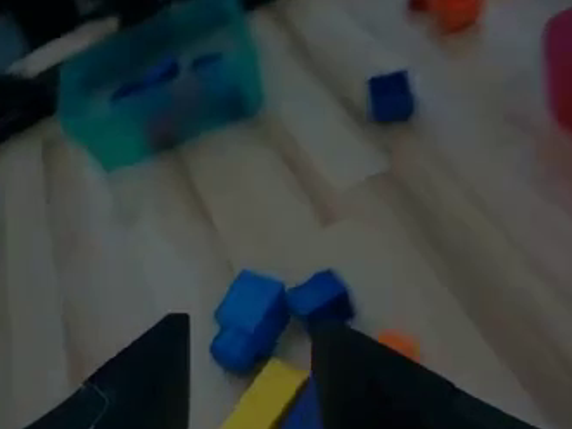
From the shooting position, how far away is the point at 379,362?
8.5 centimetres

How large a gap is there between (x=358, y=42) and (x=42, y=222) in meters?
0.338

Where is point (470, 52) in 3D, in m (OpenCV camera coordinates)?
(0.147, -0.131, 0.487)

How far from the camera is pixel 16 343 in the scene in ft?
1.331

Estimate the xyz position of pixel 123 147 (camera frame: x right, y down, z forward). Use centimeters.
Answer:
(-14.8, -6.1, 49.9)

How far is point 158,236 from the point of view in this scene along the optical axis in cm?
44.3

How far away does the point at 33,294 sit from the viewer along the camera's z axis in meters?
0.437

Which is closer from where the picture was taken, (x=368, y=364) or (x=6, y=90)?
(x=368, y=364)

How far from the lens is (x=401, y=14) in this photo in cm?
55.0

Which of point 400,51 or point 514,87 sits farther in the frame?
point 400,51

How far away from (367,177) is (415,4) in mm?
209

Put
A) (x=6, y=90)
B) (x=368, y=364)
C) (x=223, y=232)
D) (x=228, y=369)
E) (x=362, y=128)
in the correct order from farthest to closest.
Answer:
1. (x=6, y=90)
2. (x=362, y=128)
3. (x=223, y=232)
4. (x=228, y=369)
5. (x=368, y=364)

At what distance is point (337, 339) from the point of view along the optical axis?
0.307 ft

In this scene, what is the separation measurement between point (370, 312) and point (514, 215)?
0.109 m

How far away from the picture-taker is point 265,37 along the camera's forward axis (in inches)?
23.36

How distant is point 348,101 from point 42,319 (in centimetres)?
30.9

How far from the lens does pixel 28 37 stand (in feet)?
3.013

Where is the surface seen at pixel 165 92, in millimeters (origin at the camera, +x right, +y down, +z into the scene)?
(-104, -104, 474)

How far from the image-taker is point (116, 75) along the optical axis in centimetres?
57.3

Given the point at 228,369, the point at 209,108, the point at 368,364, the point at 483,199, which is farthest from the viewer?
the point at 209,108

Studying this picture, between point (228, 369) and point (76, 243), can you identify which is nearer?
point (228, 369)

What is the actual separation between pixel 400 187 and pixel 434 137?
0.052m

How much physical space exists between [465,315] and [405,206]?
3.63 inches
